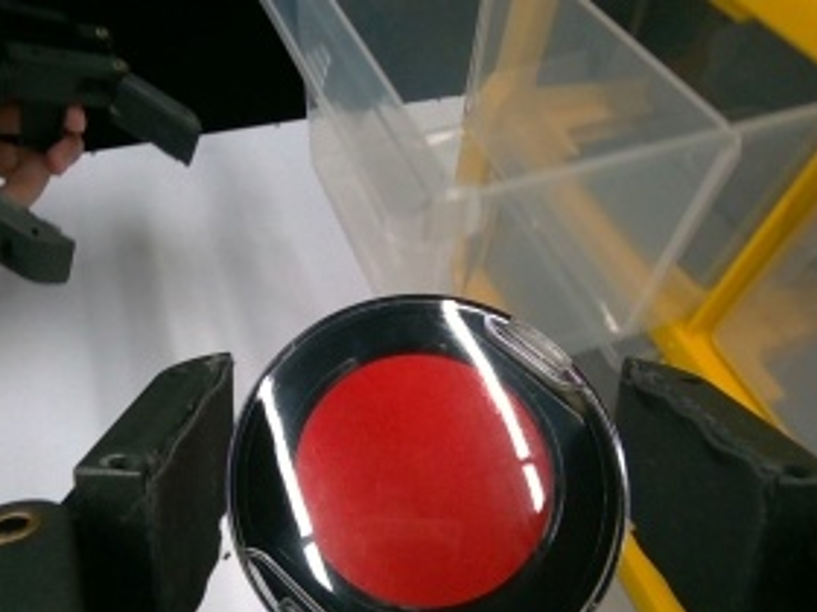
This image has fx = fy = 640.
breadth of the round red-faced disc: 32 millimetres
